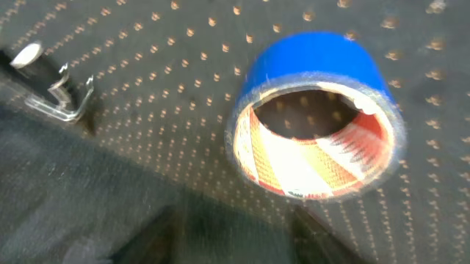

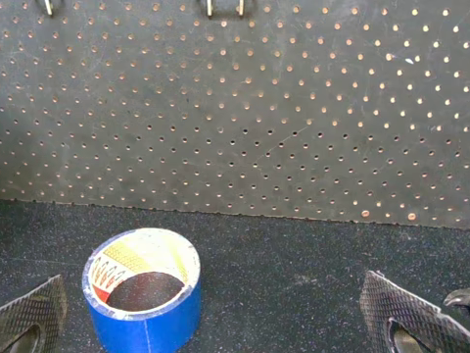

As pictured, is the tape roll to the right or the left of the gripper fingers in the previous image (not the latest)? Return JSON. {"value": "right"}
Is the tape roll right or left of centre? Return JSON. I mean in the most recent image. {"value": "left"}
